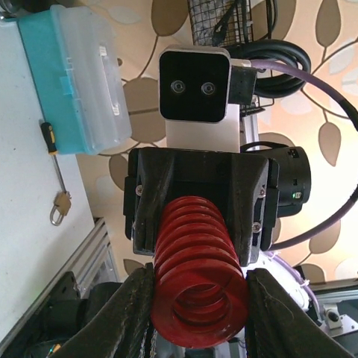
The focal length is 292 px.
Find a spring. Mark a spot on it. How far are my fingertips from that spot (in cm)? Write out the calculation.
Where the fingertips would meet: at (204, 284), depth ≈ 9.5 cm
Spring: at (198, 268), depth ≈ 8.2 cm
Ahead = object depth - fingertip depth = 8.2 - 9.5 = -1.3 cm
Right of the fingertips ≈ -0.2 cm
Down from the fingertips ≈ -0.9 cm
Distance = √(ahead² + right² + down²) = √((-1.3)² + (-0.2)² + (-0.9)²) = 1.6 cm
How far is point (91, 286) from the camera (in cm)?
63.9
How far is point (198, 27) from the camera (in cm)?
52.1
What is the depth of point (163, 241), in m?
0.104
